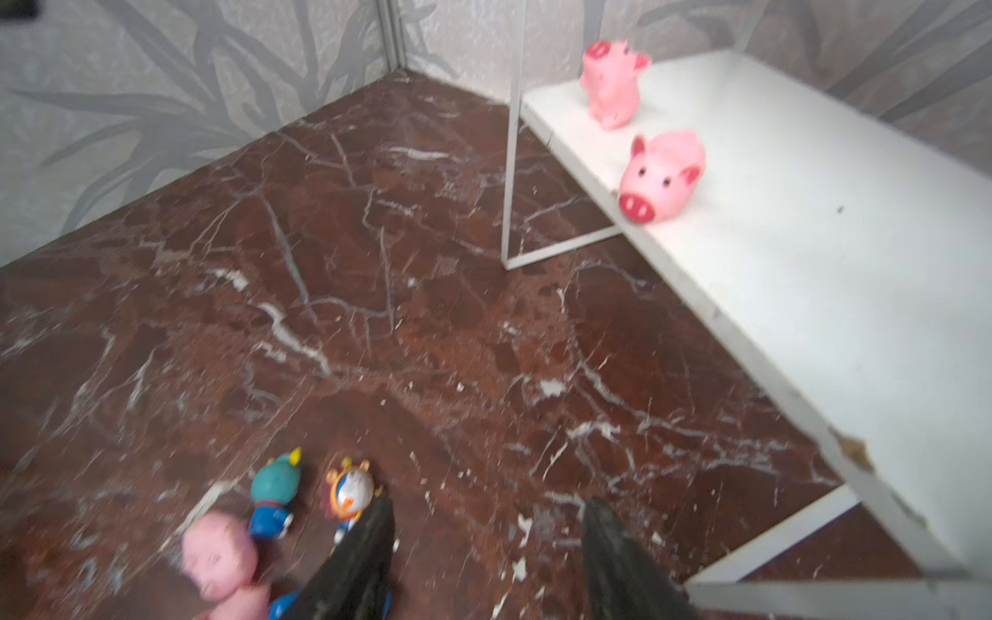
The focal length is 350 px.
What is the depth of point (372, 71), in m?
0.69
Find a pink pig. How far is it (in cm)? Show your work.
Position in the image: (611, 67)
Edges: (581, 76), (638, 91)
Apparent span = √((638 − 581)² + (91 − 76)²) = 59 px
True span ≈ 3.3 cm
Depth = focal length × true span ÷ apparent span = 350 × 3.3 ÷ 59 = 19.6 cm
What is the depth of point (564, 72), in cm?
53.7
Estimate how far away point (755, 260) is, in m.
0.15
